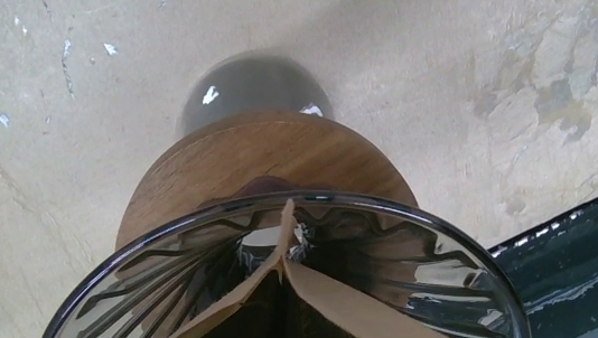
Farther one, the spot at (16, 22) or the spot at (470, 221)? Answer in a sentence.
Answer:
Measured from the camera, the farther of the spot at (16, 22) and the spot at (470, 221) is the spot at (470, 221).
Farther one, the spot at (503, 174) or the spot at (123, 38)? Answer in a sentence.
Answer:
Measured from the camera, the farther of the spot at (503, 174) and the spot at (123, 38) is the spot at (503, 174).
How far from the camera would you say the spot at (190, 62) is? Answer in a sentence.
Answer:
The photo places the spot at (190, 62) at a depth of 0.266 m.
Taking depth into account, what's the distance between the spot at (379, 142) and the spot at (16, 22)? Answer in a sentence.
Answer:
As the crow flies, the spot at (379, 142) to the spot at (16, 22) is 0.205 m.
